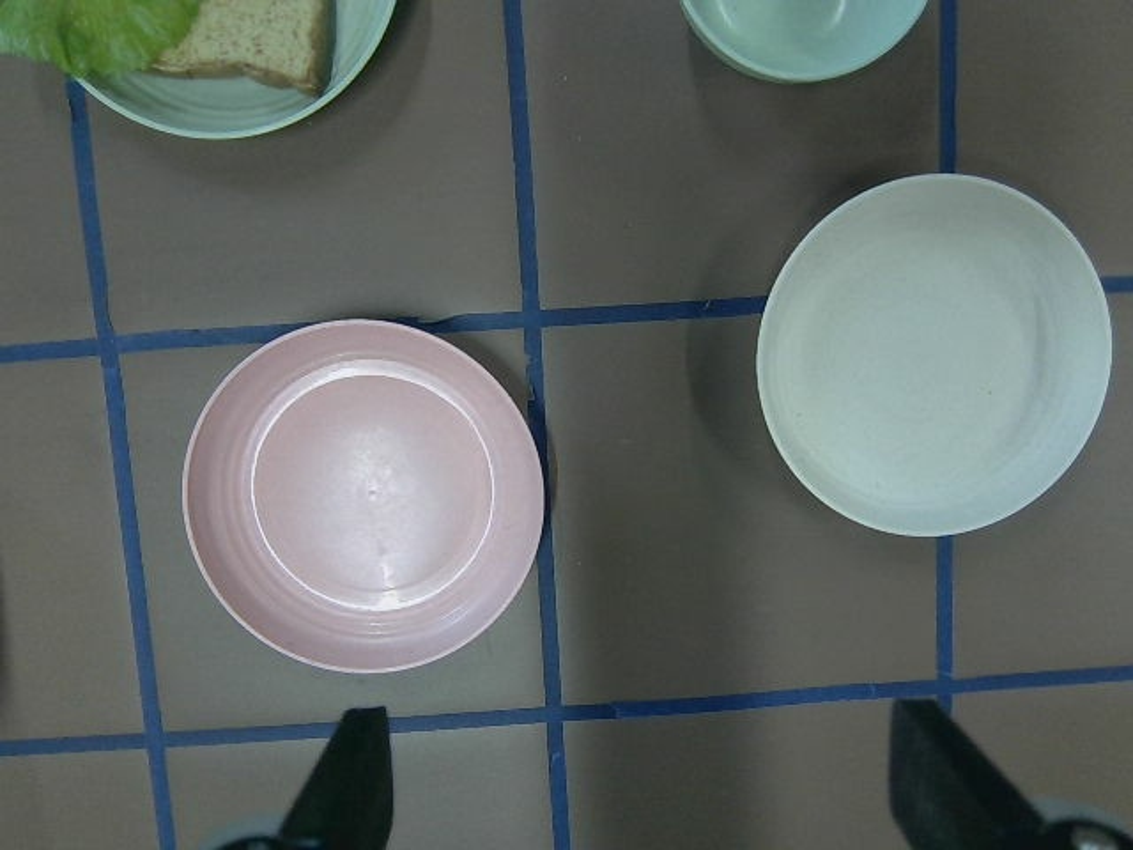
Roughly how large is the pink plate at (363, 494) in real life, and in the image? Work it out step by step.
Actual size ~ 20.6 cm
Opposite edges: (182, 481), (542, 511)
Apparent size = sqrt((542 - 182)**2 + (511 - 481)**2) = 361 px
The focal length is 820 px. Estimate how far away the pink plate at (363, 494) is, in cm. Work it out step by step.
Distance from the camera = focal length * actual size / apparent size = 820 * 20.6 / 361 = 46.8 cm
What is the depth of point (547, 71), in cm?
46.2
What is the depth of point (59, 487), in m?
0.48
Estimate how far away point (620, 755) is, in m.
0.51
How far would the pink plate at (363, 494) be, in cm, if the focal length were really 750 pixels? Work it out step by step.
Distance from the camera = focal length * actual size / apparent size = 750 * 20.6 / 361 = 42.8 cm
